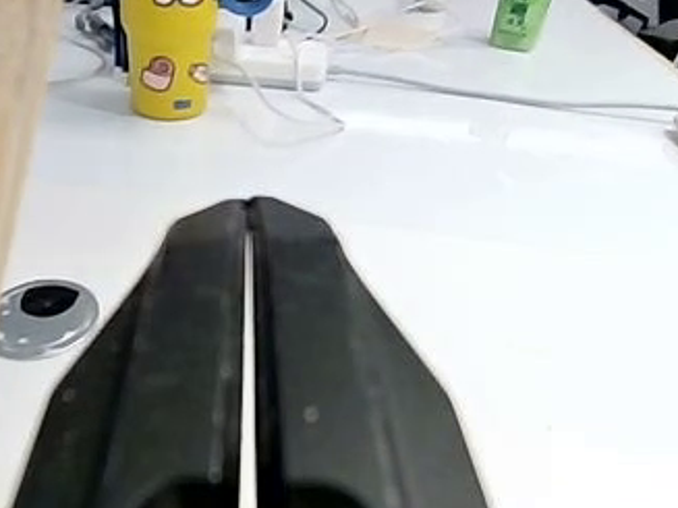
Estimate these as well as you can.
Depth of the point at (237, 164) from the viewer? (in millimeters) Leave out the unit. 434
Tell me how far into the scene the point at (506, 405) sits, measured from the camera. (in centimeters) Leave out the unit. 29.2
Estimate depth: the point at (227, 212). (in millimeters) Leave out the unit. 83
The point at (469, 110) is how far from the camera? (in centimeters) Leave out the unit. 56.2
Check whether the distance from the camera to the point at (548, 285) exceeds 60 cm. nope
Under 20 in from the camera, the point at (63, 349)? yep
